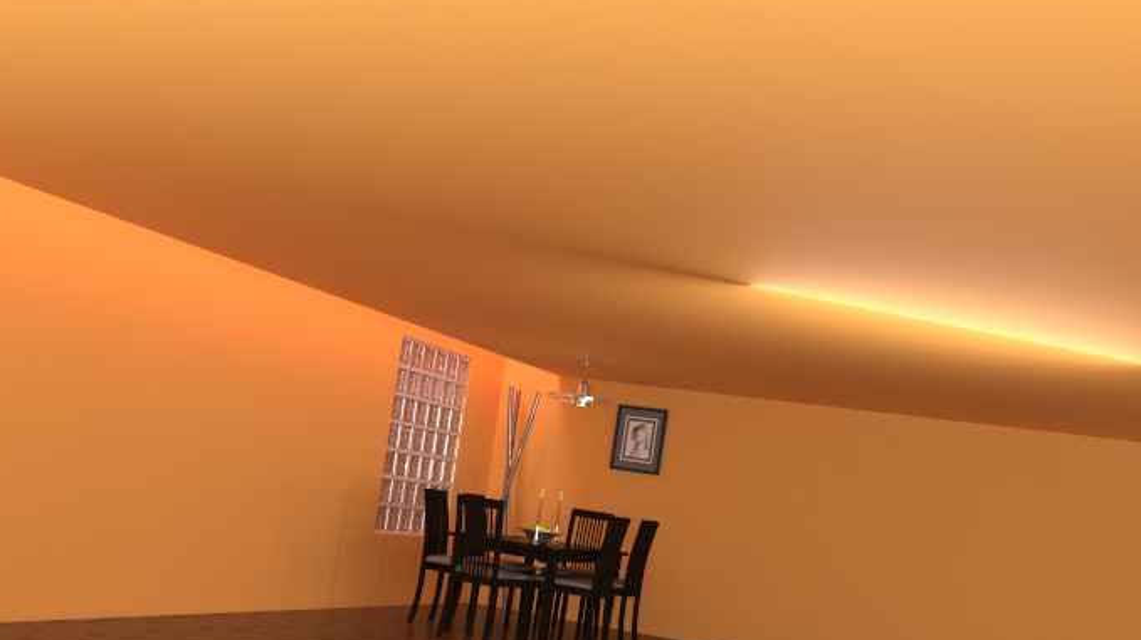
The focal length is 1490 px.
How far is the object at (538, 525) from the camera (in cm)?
864.8
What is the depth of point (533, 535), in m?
8.888
